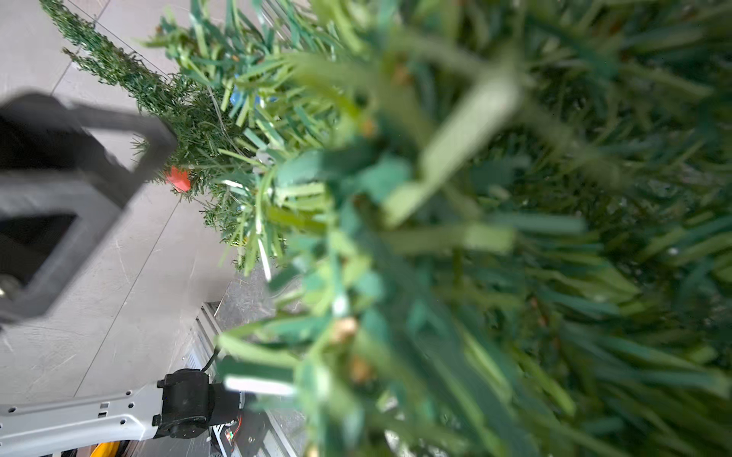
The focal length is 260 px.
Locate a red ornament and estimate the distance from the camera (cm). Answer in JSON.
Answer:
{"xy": [178, 180], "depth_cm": 33.6}

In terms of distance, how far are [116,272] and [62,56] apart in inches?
15.53

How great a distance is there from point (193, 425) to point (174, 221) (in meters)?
0.671

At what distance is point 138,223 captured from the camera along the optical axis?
57.9cm

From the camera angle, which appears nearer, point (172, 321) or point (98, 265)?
point (98, 265)

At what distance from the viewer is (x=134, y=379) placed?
0.653 metres

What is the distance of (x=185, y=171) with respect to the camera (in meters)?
0.321

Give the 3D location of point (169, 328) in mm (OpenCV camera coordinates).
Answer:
(-486, 246, 680)

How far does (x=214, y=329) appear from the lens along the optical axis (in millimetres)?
643

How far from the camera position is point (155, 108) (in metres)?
0.287

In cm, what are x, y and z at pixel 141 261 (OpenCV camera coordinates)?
(-49.6, 7.1, 60.1)

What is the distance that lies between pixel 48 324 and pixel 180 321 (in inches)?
9.31

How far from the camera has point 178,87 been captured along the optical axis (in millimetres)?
287

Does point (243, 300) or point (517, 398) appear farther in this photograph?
point (243, 300)

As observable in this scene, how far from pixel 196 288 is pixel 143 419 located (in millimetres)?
364

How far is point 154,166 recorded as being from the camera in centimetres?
13.1

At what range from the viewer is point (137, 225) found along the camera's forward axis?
22.77 inches
